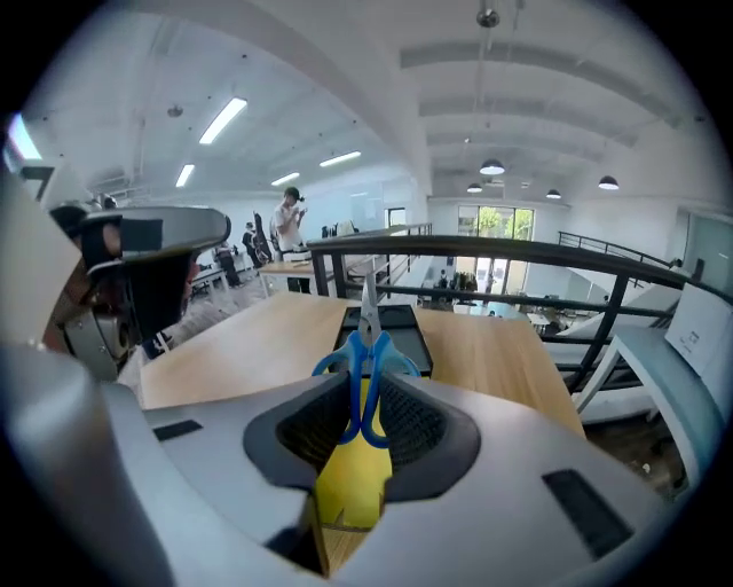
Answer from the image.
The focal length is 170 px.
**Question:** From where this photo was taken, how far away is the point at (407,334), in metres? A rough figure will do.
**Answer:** 0.4

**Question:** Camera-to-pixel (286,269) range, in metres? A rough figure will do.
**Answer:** 1.4

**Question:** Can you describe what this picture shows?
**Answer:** A gripper holds a pair of blue-handled scissors over a wooden table in a bright, white-walled indoor space with railings and a person standing in the background.

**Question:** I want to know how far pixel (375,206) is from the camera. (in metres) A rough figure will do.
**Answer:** 5.2

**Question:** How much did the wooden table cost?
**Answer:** The photo can't tell me that.

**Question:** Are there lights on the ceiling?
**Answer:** Yes, there are.

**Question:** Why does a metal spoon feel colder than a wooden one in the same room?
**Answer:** Metal conducts heat away from your hand faster than wood does.

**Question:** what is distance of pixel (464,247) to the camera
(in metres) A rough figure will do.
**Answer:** 0.6

